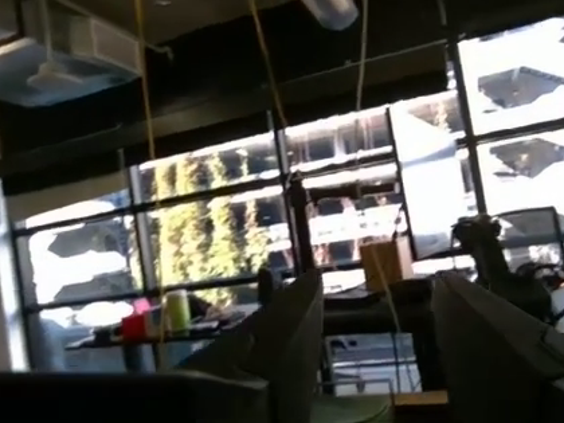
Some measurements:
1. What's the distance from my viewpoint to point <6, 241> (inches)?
159.9
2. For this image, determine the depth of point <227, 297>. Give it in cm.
349.1
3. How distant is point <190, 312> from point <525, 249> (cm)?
207.7
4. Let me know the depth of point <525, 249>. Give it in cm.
245.2
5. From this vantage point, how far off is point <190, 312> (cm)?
273.7
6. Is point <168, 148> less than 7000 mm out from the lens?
Yes.
